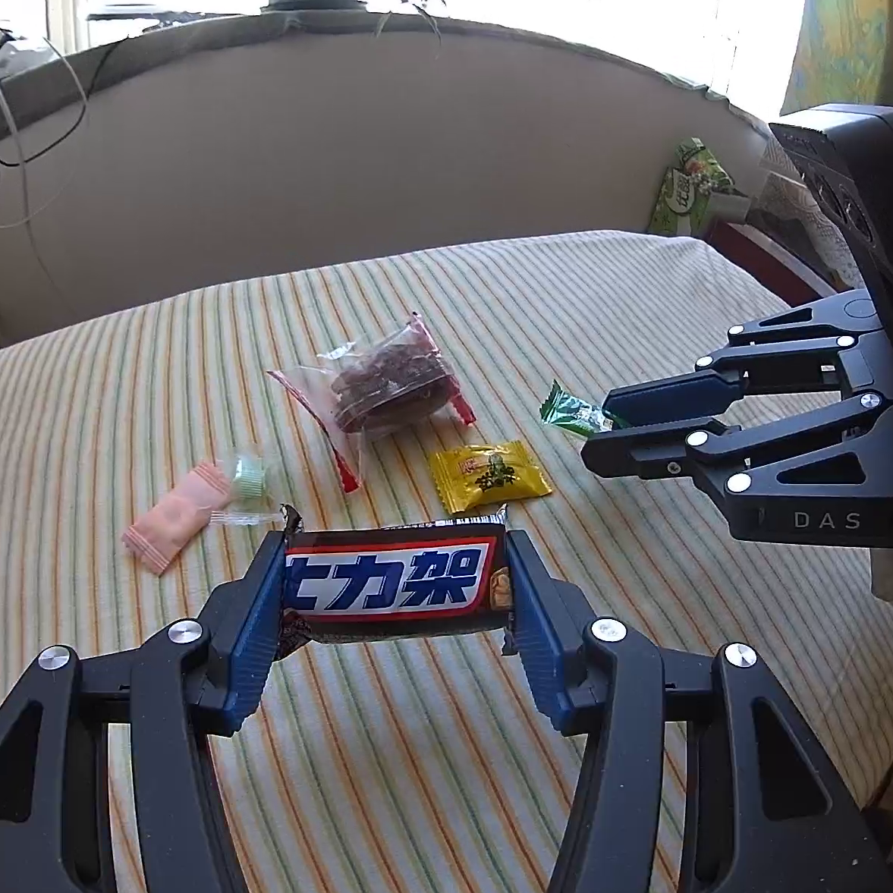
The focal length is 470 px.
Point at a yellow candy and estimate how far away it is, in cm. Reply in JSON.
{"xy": [471, 476], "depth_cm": 17.8}
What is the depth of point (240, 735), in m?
0.113
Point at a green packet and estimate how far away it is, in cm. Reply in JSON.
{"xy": [564, 411], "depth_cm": 17.8}
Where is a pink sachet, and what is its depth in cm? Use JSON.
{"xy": [180, 514], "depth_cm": 16.2}
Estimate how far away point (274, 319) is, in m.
0.253
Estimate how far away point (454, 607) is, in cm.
10.1
